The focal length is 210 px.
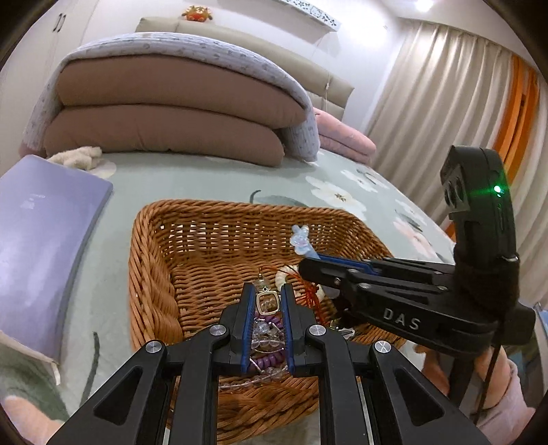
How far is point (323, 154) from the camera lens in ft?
3.29

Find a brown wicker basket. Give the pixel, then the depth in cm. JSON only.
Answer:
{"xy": [154, 267], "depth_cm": 13.5}

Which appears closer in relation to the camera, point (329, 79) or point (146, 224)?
point (146, 224)

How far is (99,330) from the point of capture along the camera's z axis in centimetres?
11.9

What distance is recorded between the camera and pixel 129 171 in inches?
12.07

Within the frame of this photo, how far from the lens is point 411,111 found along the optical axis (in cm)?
144.4

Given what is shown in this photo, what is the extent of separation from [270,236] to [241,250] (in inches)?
1.46

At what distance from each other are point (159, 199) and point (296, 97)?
1.452 ft

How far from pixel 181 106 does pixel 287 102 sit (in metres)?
0.27

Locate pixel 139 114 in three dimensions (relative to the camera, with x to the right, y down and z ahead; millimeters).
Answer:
(-263, -244, 318)

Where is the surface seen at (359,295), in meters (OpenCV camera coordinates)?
(0.043, 0.029, 0.092)

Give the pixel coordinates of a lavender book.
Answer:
(38, 240)

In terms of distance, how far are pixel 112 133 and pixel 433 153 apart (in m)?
2.11

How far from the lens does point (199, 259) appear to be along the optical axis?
208 mm

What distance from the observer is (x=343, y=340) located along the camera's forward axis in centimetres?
7.0

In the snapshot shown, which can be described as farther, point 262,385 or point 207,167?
point 207,167

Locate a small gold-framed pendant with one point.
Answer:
[267,304]

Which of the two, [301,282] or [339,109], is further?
[339,109]

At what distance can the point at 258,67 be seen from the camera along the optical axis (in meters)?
0.38

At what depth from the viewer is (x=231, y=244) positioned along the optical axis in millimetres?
223
